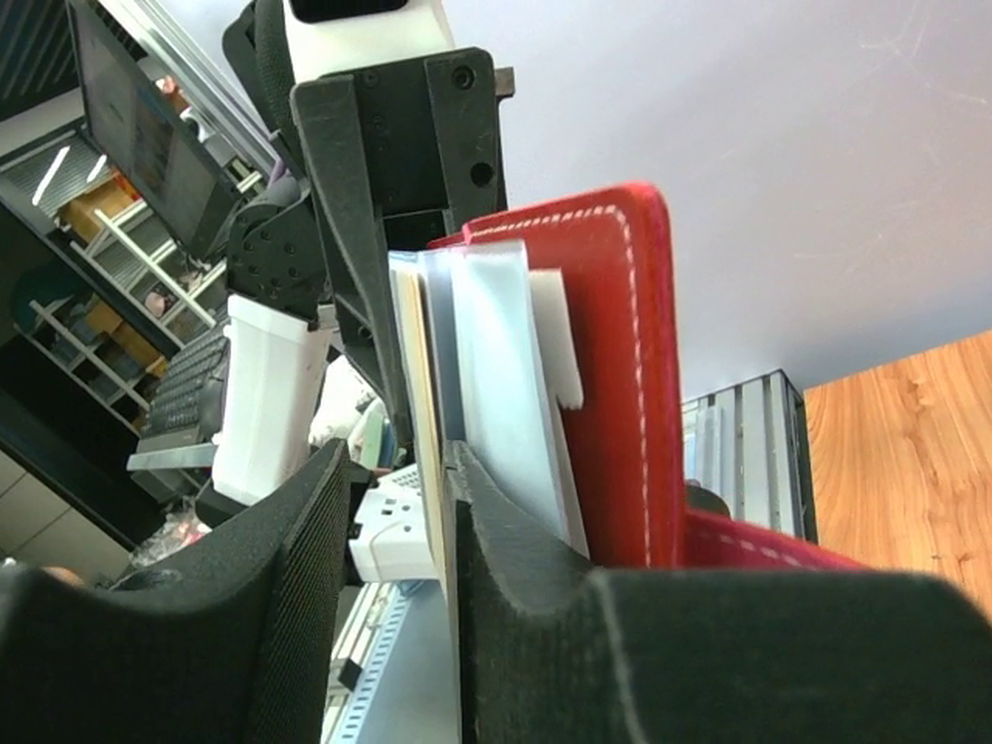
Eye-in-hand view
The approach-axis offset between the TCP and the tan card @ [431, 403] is 1.1 cm.
